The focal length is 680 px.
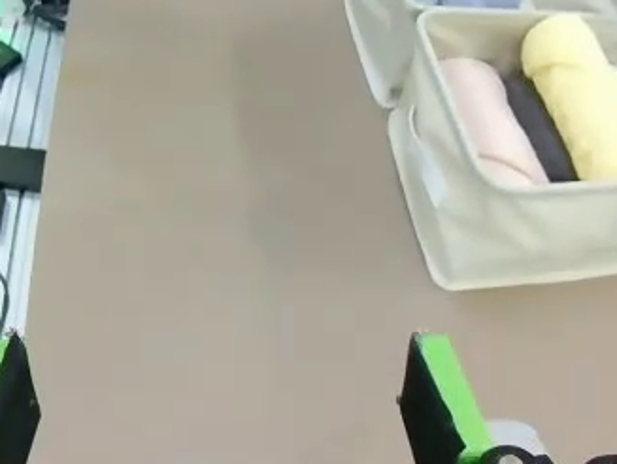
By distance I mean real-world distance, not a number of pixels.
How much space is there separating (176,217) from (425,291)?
0.238 metres

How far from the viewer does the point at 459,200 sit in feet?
1.813

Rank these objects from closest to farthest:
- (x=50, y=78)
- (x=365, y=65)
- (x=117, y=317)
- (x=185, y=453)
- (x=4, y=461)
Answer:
(x=4, y=461), (x=185, y=453), (x=117, y=317), (x=365, y=65), (x=50, y=78)

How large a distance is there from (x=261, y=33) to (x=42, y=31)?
0.401 meters

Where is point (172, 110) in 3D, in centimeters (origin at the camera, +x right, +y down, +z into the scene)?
(-14.2, -12.8, 70.3)

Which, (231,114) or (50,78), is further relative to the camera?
(50,78)

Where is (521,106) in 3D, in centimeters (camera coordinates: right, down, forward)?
(21.8, -12.2, 66.7)

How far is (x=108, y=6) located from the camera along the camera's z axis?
31.22 inches

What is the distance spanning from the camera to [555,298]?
2.052ft

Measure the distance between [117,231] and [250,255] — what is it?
4.87 inches

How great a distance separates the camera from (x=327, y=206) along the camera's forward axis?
65.4 cm

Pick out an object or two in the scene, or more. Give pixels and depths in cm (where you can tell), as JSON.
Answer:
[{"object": "pink towel", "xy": [482, 119]}, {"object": "dark grey towel", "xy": [538, 127], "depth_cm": 64.6}]

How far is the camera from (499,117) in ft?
2.102

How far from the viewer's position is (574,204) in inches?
20.77

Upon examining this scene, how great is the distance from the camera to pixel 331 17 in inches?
32.18

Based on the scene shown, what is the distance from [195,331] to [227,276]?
2.35 inches

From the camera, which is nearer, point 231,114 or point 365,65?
point 231,114

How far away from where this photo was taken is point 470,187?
0.533 meters
